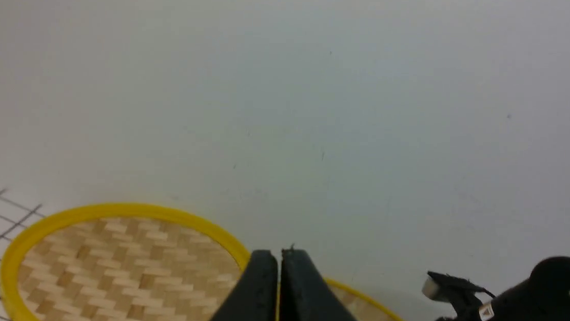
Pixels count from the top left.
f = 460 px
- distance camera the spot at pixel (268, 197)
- 0.607 m
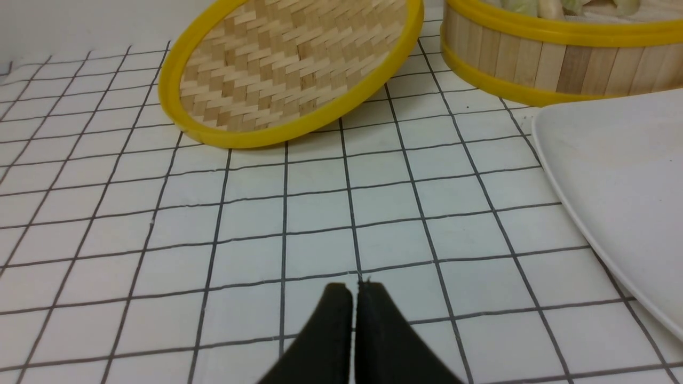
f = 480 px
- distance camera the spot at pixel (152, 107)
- 0.457 m
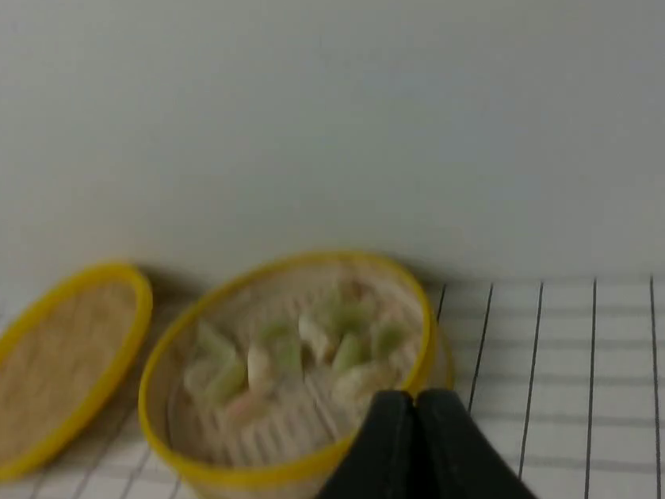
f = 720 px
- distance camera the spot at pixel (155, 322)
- 0.815 m
